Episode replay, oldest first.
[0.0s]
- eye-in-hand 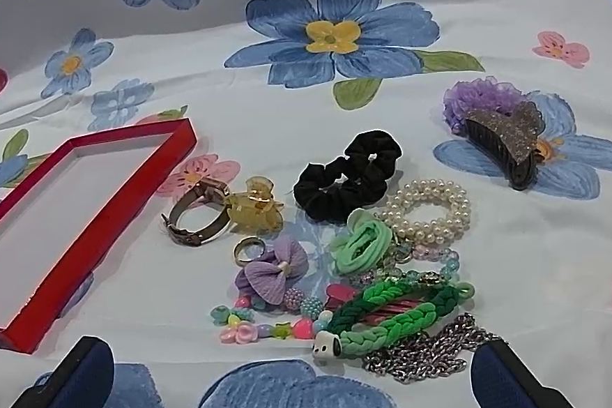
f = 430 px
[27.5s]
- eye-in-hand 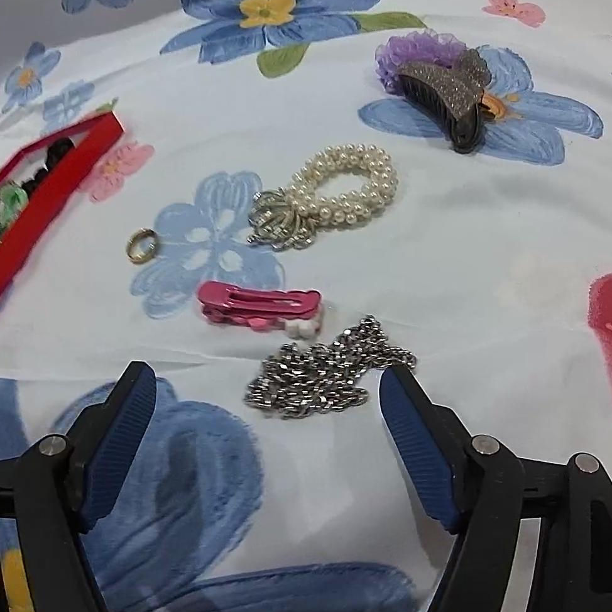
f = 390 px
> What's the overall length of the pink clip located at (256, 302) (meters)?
0.057
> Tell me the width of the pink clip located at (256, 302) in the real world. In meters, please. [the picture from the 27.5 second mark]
0.019
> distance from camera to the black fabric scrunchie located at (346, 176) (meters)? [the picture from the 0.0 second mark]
0.323
